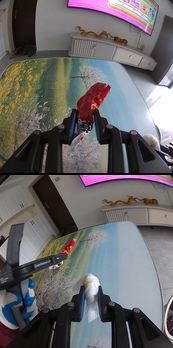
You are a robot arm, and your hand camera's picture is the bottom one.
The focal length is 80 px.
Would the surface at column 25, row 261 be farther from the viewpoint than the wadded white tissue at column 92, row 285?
Yes
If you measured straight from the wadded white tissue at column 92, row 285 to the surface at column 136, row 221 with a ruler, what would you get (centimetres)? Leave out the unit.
115.2
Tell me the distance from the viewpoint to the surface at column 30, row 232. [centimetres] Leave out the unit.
162.6
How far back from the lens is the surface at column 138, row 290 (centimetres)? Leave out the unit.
13.4
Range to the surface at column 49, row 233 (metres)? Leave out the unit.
2.217
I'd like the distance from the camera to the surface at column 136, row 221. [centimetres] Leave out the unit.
86.0
